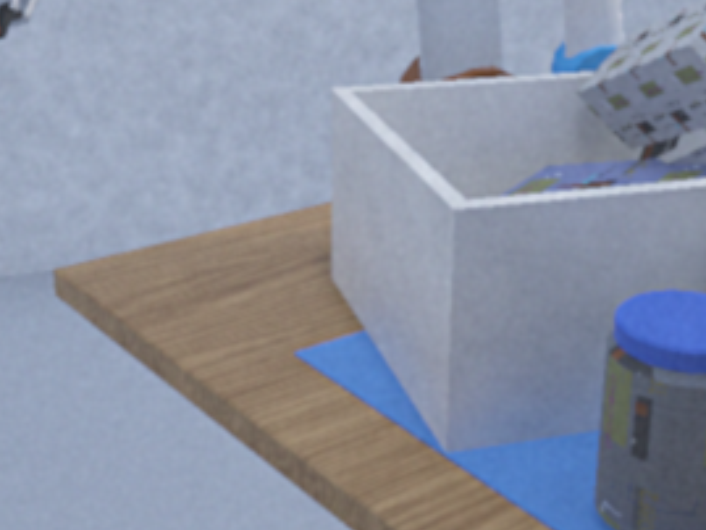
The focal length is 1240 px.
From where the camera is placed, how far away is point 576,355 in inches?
32.14

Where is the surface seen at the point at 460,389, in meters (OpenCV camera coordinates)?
(0.069, 0.080, 0.802)

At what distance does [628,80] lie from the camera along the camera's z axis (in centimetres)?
96.8

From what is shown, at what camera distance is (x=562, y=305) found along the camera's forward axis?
2.621 ft

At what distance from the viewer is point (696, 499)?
69.6 cm

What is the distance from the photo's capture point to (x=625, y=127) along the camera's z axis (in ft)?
3.40

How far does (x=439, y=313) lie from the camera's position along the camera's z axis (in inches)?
31.51

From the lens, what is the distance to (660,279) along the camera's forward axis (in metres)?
0.81

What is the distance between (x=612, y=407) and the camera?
27.91 inches

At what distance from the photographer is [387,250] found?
90.5 cm
